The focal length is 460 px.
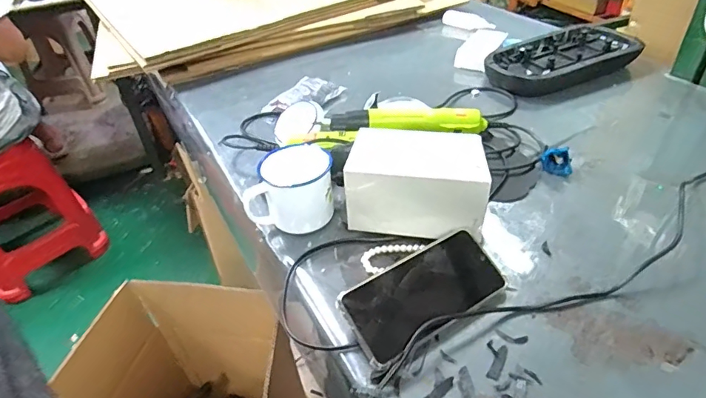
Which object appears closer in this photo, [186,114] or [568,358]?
[568,358]

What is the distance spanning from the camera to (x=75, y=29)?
234.1 centimetres

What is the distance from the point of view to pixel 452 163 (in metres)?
0.51

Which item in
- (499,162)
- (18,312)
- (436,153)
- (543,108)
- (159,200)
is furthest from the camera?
(159,200)

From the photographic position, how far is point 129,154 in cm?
207.7

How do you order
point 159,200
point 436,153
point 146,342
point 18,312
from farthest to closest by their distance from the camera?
point 159,200
point 18,312
point 146,342
point 436,153

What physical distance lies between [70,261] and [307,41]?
1.29 meters

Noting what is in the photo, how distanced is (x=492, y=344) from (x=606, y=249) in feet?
0.66

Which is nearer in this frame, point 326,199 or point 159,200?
point 326,199

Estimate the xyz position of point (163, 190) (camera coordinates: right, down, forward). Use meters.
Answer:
(-0.830, -0.036, 2.024)

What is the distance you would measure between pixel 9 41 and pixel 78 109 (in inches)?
40.64

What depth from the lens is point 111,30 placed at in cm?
106.6

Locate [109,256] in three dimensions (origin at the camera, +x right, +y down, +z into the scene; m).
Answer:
(-0.948, 0.222, 1.798)

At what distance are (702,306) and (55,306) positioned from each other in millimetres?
1752

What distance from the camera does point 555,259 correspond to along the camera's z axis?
20.14 inches

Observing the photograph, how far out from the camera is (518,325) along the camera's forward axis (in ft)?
1.47

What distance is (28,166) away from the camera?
149.7 centimetres

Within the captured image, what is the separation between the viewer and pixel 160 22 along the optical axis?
152.3 cm

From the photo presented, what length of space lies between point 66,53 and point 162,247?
1274 millimetres

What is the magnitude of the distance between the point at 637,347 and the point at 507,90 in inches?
20.14

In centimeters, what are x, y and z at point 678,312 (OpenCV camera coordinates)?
(32.1, 11.1, 45.4)

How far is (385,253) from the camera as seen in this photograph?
52.9 cm

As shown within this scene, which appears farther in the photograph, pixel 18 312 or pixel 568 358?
pixel 18 312
